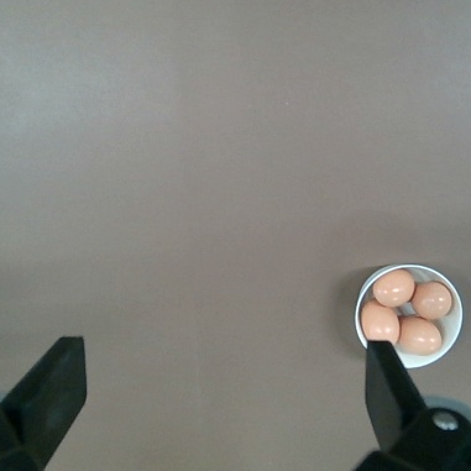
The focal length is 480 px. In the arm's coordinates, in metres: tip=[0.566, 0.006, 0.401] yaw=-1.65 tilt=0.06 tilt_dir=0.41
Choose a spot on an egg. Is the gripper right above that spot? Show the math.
Egg: pixel (394, 288)
Where the gripper would land: (258, 205)
Error right in the image ≈ 0.148 m
Error up in the image ≈ -0.088 m
Image right, in the arm's axes = (cos(yaw), sin(yaw)) = (cos(-1.65), sin(-1.65)) = (-0.079, -0.997)
Image up, in the arm's axes = (-sin(yaw), cos(yaw)) = (0.997, -0.079)
Move = error right × image right + error up × image up = 0.148 × (-0.079, -0.997) + (-0.088) × (0.997, -0.079) = (-0.099, -0.141) m
Target = tip + move = (0.566, 0.006) + (-0.099, -0.141) = (0.467, -0.135) m
Length of the move = √((-0.099)² + (-0.141)²) = 0.172 m
Lined up (within 0.02 m)? 0.172 ≥ 0.02, so no
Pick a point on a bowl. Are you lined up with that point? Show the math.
Bowl: pixel (449, 325)
Where the gripper would land: (258, 205)
Error right in the image ≈ 0.212 m
Error up in the image ≈ -0.134 m
Image right, in the arm's axes = (cos(yaw), sin(yaw)) = (cos(-1.65), sin(-1.65)) = (-0.079, -0.997)
Image up, in the arm's axes = (-sin(yaw), cos(yaw)) = (0.997, -0.079)
Move = error right × image right + error up × image up = 0.212 × (-0.079, -0.997) + (-0.134) × (0.997, -0.079) = (-0.150, -0.201) m
Target = tip + move = (0.566, 0.006) + (-0.150, -0.201) = (0.416, -0.195) m
Length of the move = √((-0.150)² + (-0.201)²) = 0.251 m
Lined up (within 0.02 m)? 0.251 ≥ 0.02, so no
